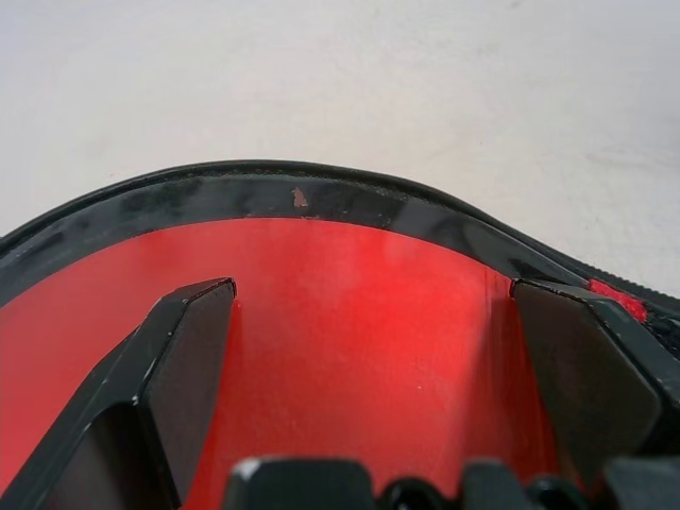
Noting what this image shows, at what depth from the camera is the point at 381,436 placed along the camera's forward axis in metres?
0.090

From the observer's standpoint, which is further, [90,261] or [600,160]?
[600,160]

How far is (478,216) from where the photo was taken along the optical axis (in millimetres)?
115

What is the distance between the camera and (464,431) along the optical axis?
0.296 ft

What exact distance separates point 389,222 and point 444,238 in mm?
16

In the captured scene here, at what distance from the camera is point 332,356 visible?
10.1cm

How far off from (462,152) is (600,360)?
117 millimetres

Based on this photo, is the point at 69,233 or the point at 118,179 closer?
the point at 69,233

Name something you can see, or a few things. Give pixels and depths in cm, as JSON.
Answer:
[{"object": "red panel", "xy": [361, 309], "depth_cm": 10.8}]

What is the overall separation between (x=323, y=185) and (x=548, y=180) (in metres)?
0.090

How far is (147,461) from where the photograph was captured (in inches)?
2.44

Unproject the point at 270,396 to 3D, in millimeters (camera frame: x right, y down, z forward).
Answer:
(-16, 32, 95)

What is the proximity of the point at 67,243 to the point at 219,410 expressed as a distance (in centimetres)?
7.5

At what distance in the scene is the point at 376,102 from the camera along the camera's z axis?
0.195 metres

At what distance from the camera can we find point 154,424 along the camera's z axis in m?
0.061

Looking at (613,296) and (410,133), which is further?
(410,133)

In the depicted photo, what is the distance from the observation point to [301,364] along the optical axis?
10.0 cm

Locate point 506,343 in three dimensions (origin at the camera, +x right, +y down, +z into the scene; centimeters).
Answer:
(3.9, 2.0, 9.8)
